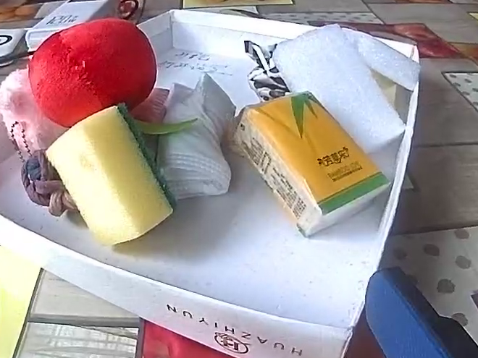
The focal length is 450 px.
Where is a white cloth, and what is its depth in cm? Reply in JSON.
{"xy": [198, 143], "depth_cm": 24.0}
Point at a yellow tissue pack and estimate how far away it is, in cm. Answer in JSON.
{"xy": [308, 163], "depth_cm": 21.3}
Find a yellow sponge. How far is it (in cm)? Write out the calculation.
Position in the image: (111, 186)
Edges: (80, 121), (137, 238)
Span in pixels = √((137 − 80)² + (238 − 121)²) = 130 px
Physical span ≈ 5.8 cm
Distance from the camera = focal length × physical span ÷ span in pixels = 450 × 5.8 ÷ 130 = 20.1 cm
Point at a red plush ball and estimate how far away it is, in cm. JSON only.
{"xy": [90, 71], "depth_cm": 19.9}
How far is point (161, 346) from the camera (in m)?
0.17
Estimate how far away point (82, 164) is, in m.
0.20
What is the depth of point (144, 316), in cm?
17.9
